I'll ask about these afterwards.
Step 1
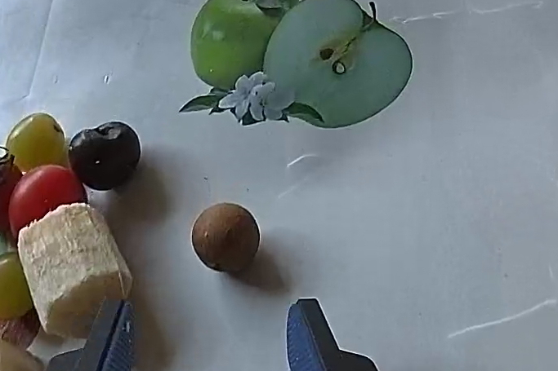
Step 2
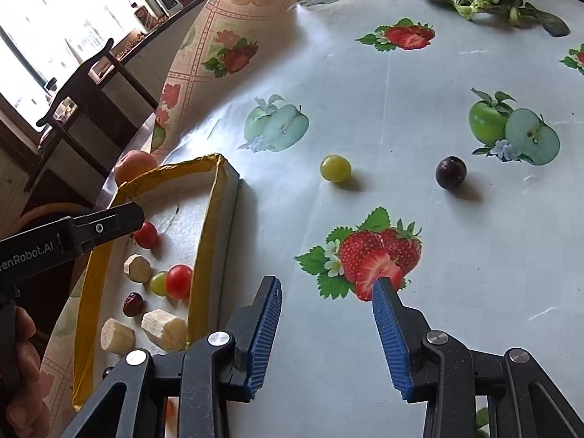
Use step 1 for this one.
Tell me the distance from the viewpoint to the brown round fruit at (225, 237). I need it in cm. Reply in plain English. The camera is separated from the brown round fruit at (225, 237) by 15 cm.
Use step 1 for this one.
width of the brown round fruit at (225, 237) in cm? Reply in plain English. The real-world width of the brown round fruit at (225, 237) is close to 2 cm.
